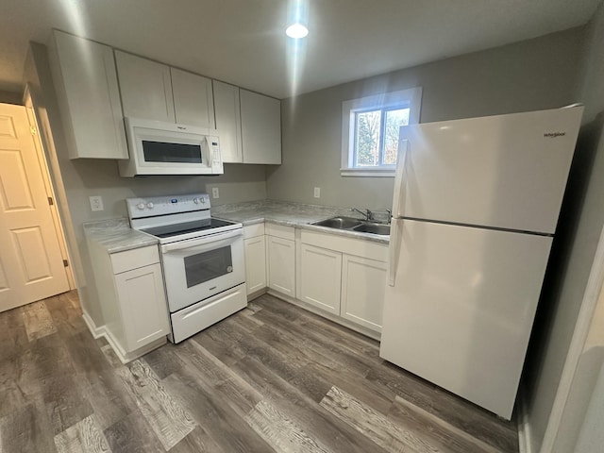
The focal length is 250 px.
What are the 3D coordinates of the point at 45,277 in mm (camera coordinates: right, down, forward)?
(-2867, 575, 2742)

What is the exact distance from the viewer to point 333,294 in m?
2.22

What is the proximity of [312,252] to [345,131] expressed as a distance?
4.26 feet

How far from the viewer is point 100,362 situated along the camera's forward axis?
1832mm

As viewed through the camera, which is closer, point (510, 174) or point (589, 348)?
point (589, 348)

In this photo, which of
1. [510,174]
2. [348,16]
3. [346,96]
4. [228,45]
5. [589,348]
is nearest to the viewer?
[589,348]

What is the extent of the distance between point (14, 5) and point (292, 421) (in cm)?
269

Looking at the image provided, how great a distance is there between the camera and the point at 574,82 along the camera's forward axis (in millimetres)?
1552

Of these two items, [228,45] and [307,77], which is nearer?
[228,45]

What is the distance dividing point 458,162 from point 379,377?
148 centimetres

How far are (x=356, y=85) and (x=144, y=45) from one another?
1.78 meters

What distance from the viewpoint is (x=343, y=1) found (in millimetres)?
1296

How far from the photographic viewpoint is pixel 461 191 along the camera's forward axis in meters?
1.30

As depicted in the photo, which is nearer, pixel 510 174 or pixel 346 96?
pixel 510 174

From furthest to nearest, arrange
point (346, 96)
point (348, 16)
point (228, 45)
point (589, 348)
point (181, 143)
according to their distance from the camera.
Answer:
point (346, 96) → point (181, 143) → point (228, 45) → point (348, 16) → point (589, 348)

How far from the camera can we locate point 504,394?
1360mm

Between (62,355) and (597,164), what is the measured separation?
11.4ft

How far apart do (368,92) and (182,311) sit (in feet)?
8.43

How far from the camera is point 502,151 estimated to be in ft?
3.84

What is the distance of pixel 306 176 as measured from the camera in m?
2.97

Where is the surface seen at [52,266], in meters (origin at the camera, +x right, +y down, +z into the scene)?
(-2.82, 0.45, 2.77)

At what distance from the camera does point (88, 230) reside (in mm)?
1915

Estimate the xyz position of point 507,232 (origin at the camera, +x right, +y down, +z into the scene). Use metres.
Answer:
(1.02, 0.03, 1.21)
